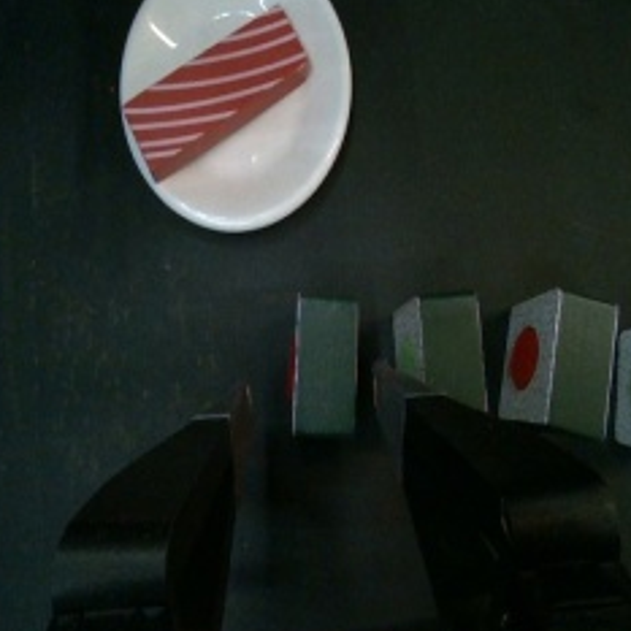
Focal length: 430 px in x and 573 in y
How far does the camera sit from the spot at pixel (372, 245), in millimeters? Around 189mm.
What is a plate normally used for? Serving or holding food.
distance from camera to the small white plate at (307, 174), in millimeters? Around 184mm.
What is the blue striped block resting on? The striped block is red with pale stripes, not blue, and it rests on a white plate.
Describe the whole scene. A dark surface holds a white plate with a striped block on it, and a row of green-sided blocks stands nearby. Two black gripper fingers reach in from the bottom, on either side of one of the green-sided blocks.
